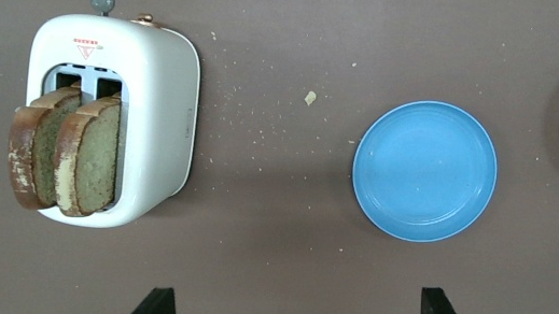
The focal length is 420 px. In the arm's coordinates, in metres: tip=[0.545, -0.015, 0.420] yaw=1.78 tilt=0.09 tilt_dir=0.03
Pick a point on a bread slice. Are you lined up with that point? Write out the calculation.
Bread slice: at (36, 124)
Spot straight below the gripper: (322, 130)
Gap right in the image ≈ -0.241 m
Gap up in the image ≈ 0.046 m
Image right, in the arm's axes = (cos(yaw), sin(yaw)) = (cos(1.78), sin(1.78)) = (-0.208, 0.978)
Image up, in the arm's axes = (-sin(yaw), cos(yaw)) = (-0.978, -0.208)
Move = gap right * image right + gap up * image up = -0.241 * (-0.208, 0.978) + 0.046 * (-0.978, -0.208) = (0.005, -0.245) m
New position = tip + move = (0.545, -0.015) + (0.005, -0.245) = (0.550, -0.260) m
Length of the move = sqrt(0.005^2 + (-0.245)^2) = 0.245 m
Lined up (within 0.02 m)? 0.245 >= 0.02, so no
